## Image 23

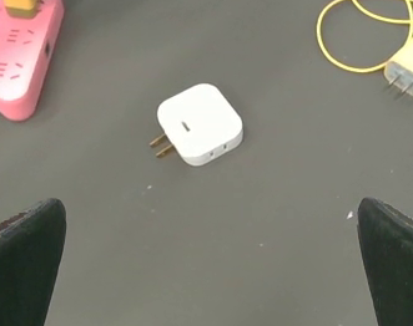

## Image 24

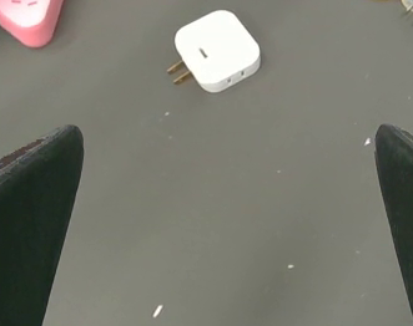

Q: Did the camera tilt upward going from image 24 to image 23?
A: Yes
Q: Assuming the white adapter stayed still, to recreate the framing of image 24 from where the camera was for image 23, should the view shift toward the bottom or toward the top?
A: Toward the bottom
